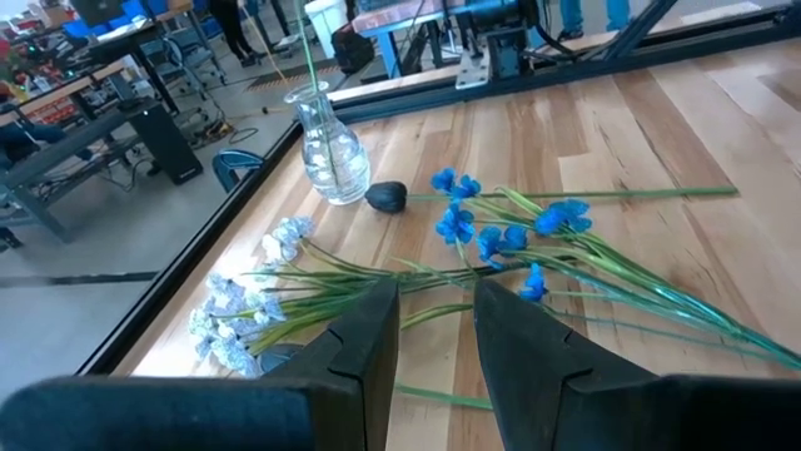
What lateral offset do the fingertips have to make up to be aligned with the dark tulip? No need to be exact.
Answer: Estimate: 3 cm to the left.
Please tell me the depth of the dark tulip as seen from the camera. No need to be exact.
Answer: Maybe 43 cm.
